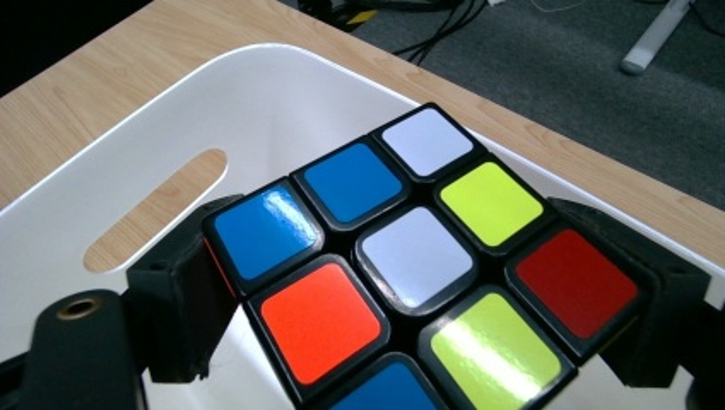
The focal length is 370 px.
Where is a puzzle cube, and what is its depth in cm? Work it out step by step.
Position in the image: (419, 263)
Opposite edges: (273, 365), (555, 212)
Apparent size = √((555 - 273)² + (365 - 212)²) = 321 px
Physical size ≈ 6.1 cm
Depth = focal length · physical size / apparent size = 370 · 6.1 / 321 = 7.0 cm
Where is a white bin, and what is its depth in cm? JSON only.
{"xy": [110, 171], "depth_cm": 15.8}
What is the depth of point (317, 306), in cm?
6.6
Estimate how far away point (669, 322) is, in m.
0.066
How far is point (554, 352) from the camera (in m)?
0.061
